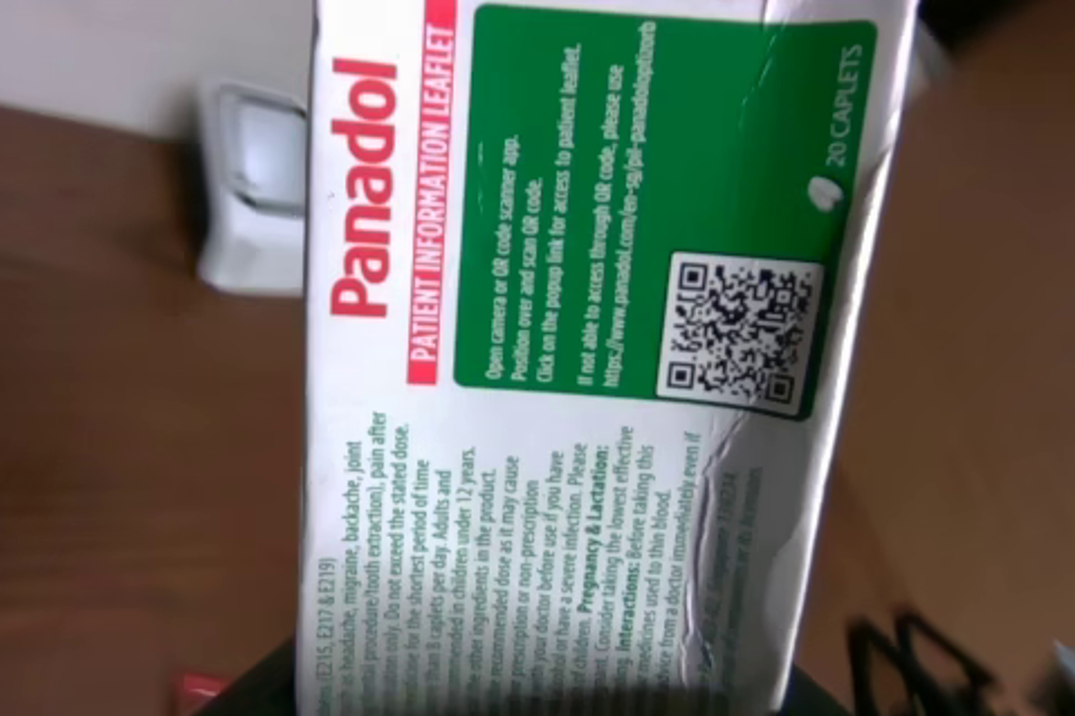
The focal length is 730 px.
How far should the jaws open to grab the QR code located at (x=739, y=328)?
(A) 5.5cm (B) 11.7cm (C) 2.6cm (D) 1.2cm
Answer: (D) 1.2cm
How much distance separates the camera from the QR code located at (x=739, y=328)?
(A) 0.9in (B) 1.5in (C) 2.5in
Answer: (C) 2.5in
